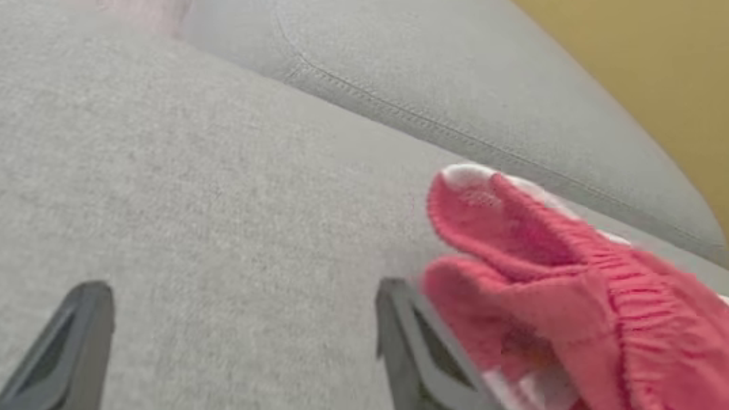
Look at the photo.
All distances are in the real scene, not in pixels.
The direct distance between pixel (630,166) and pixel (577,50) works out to 54.8 centimeters.
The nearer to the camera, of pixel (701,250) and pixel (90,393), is pixel (90,393).
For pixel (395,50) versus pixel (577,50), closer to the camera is pixel (395,50).
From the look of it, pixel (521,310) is 21.0 centimeters from the camera.
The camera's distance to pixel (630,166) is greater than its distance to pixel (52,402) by 64.3 centimeters.
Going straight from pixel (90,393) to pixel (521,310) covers 15.2 centimeters.
